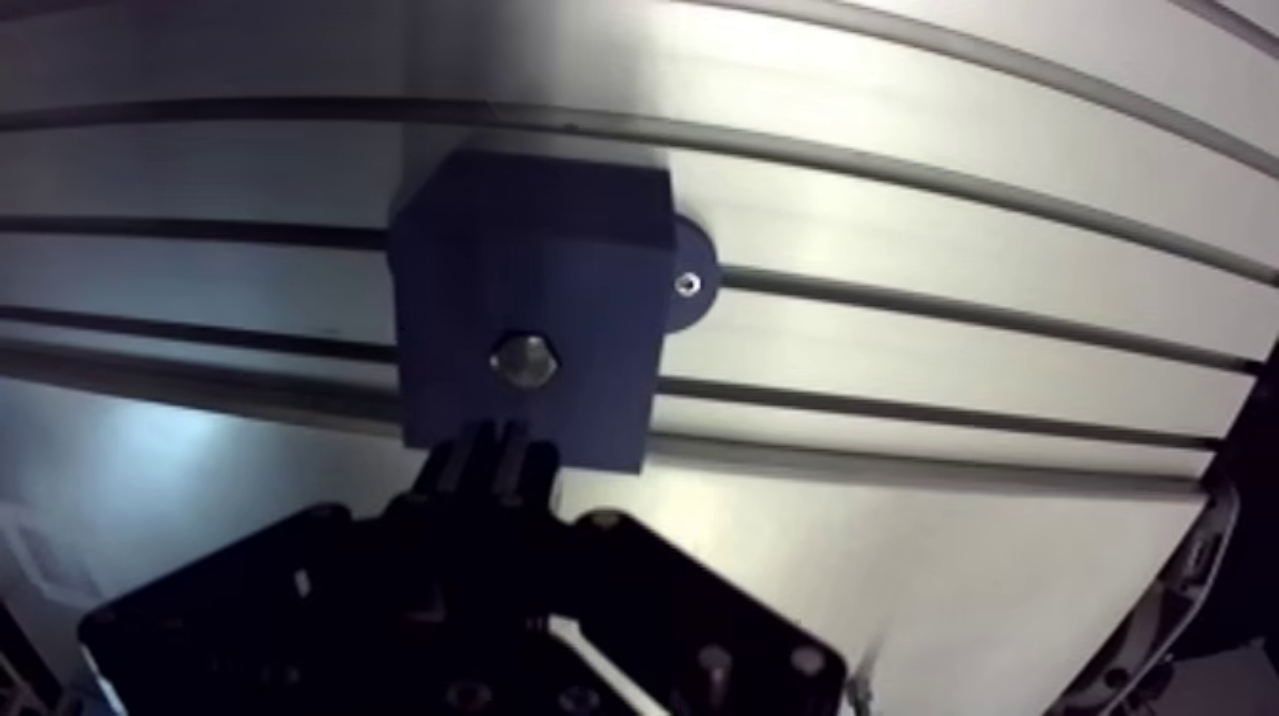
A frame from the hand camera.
From the shiny bolt located at (522, 360), how far is the dark blue block located at (530, 250) (centimetres)? Round it. Leave out the unit.
Answer: 3
Does the shiny bolt located at (522, 360) fit in 4cm of space side to side? Return a boolean.
Answer: true
